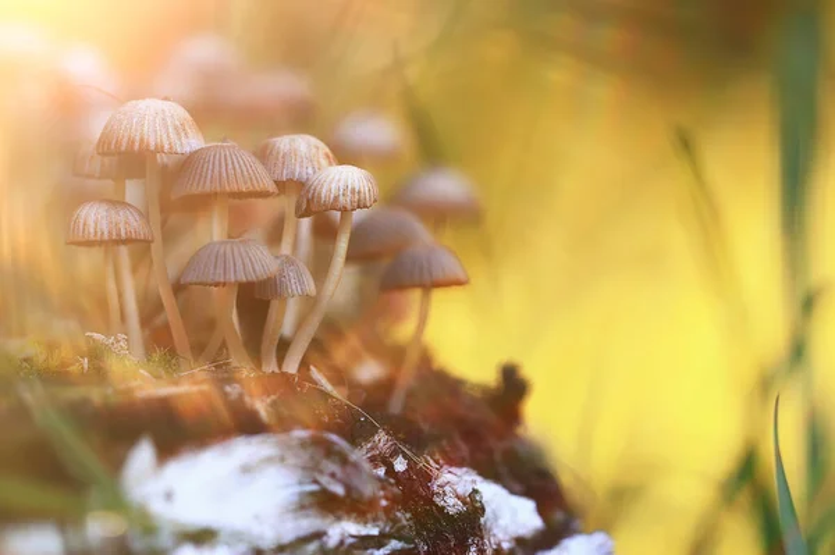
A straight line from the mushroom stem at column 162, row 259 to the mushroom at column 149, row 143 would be 0.018 meters long.
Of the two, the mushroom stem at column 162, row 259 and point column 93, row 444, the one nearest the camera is point column 93, row 444.
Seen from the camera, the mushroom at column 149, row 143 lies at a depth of 0.143 meters.
